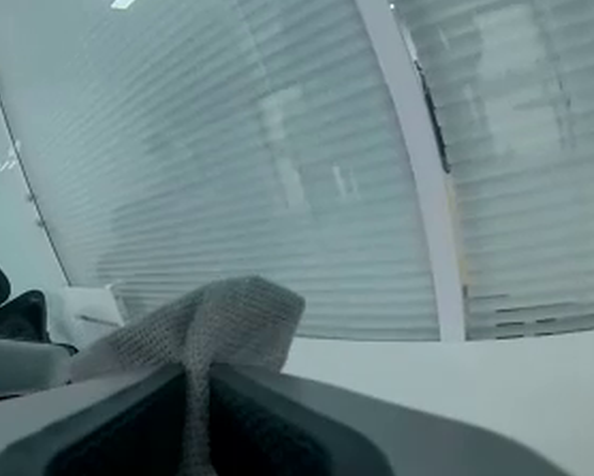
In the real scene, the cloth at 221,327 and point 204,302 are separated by 0.5 inches, point to point.
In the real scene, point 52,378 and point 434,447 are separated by 7.0 inches, point to point.
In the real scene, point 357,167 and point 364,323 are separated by 9.4 inches, point to point.
